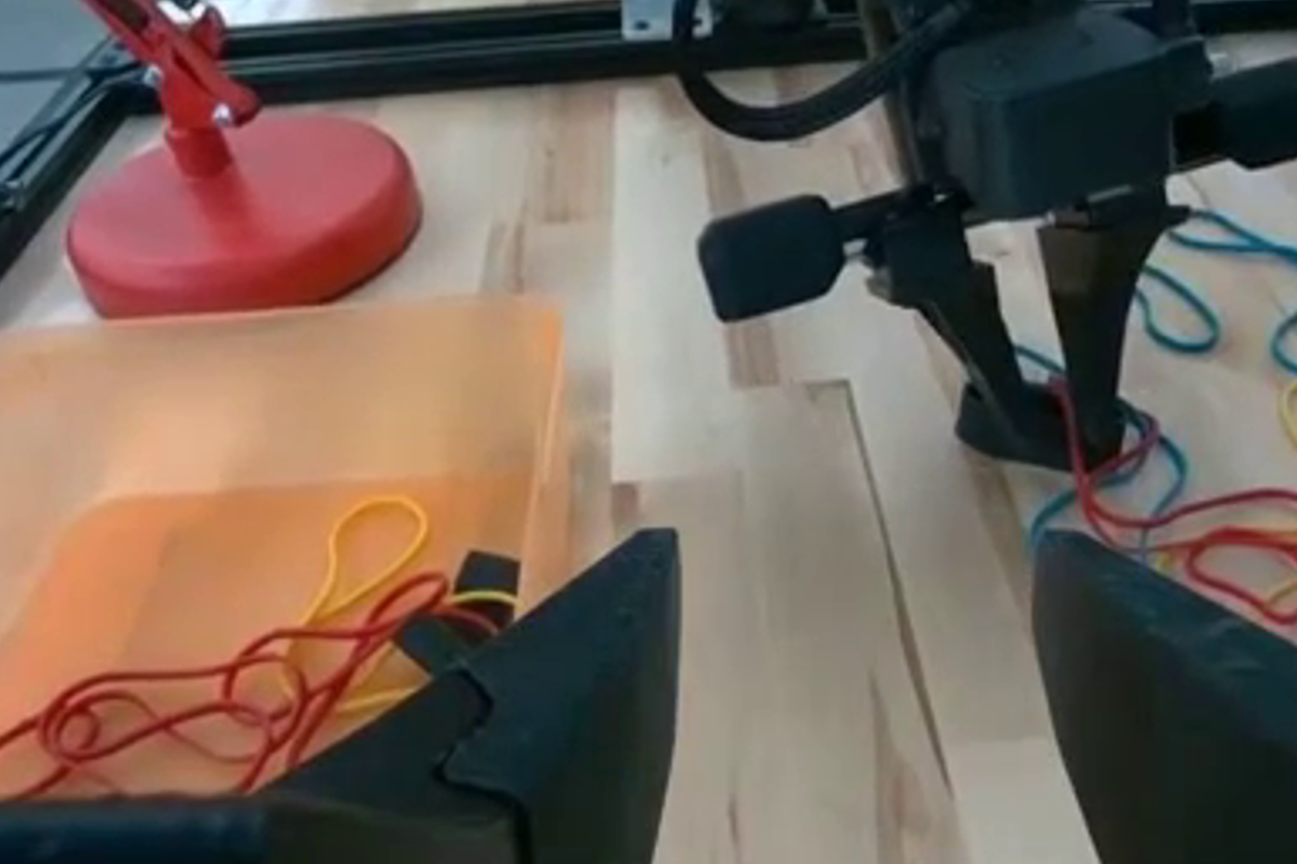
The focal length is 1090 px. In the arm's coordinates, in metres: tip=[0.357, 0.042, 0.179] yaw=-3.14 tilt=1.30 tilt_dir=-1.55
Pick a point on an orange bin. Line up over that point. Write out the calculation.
Orange bin: pixel (75, 522)
Spot straight below the gripper: below the picture
Gap right in the picture ~ -0.249 m
Gap up in the picture ~ 0.185 m
Picture right, in the arm's axes = (cos(yaw), sin(yaw)) = (cos(-3.14), sin(-3.14)) = (-1.000, -0.002)
Picture up, in the arm's axes = (-sin(yaw), cos(yaw)) = (0.002, -1.000)
Move = gap right * picture right + gap up * picture up = -0.249 * (-1.000, -0.002) + 0.185 * (0.002, -1.000) = (0.249, -0.185) m
Target = tip + move = (0.357, 0.042) + (0.249, -0.185) = (0.606, -0.143) m
Length of the move = sqrt(0.249**2 + (-0.185)**2) = 0.310 m
Lined up already (within 0.02 m)? 0.310 >= 0.02, so no
